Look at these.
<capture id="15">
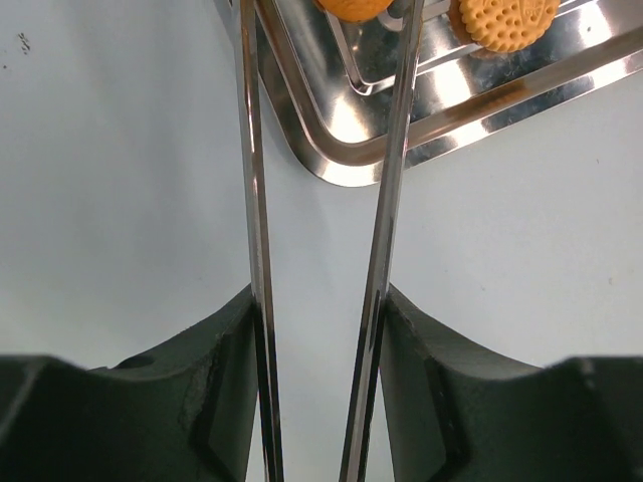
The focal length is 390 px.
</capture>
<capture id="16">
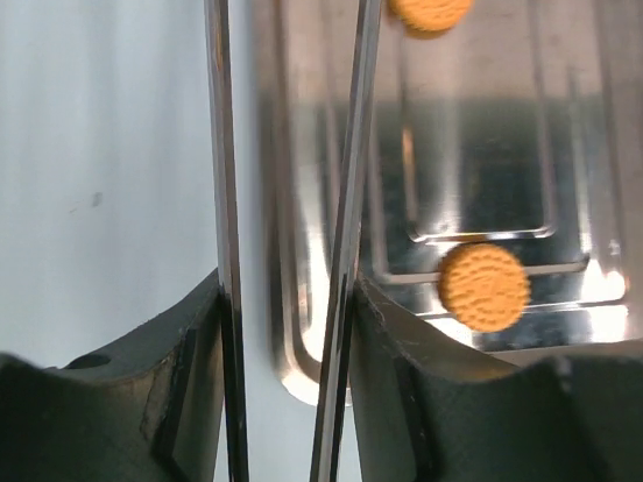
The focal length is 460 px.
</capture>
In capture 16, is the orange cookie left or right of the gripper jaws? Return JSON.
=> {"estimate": "right"}
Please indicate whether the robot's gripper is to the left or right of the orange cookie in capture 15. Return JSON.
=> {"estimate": "left"}
